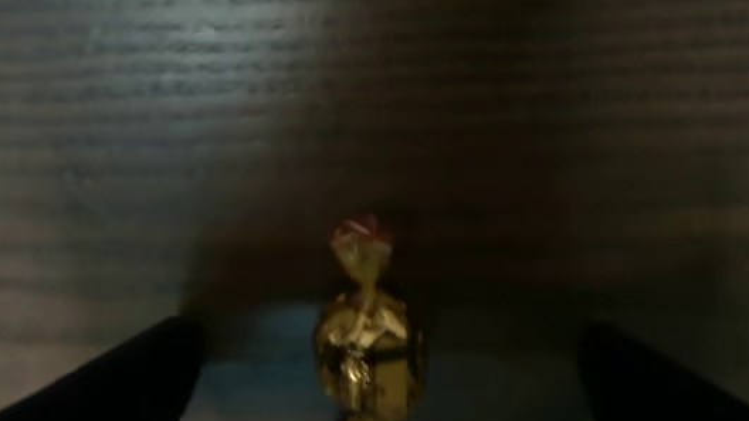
the gold candy @ x=365, y=336 observed depth ... 3.2 in
the gold candy @ x=365, y=336 left-right offset ... 0.2 in to the left
